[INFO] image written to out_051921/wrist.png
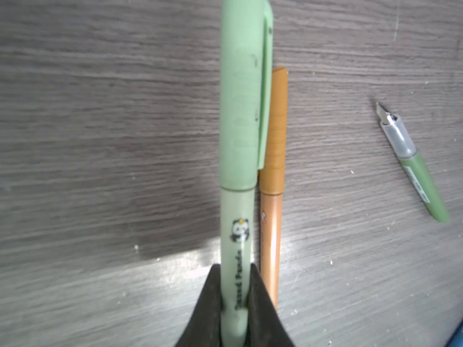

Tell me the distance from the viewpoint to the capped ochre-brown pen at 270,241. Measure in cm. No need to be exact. 11 cm.
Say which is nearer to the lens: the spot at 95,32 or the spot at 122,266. The spot at 95,32.
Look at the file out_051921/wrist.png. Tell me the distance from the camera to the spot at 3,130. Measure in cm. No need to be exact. 7 cm.
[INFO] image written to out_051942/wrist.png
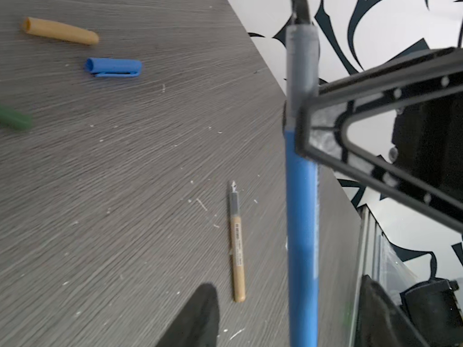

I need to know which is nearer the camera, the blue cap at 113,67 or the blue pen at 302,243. The blue pen.
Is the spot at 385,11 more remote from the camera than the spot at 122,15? Yes.
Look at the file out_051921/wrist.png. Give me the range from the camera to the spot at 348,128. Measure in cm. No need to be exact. 12 cm.
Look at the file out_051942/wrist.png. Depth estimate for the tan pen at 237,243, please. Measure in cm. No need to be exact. 34 cm.
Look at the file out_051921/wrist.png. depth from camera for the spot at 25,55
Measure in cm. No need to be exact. 7 cm.
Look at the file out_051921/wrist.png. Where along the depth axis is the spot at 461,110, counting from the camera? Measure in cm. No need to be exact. 15 cm.
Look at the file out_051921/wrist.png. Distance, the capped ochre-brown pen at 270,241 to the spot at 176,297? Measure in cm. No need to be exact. 6 cm.
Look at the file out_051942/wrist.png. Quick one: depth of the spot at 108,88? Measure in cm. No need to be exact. 31 cm.
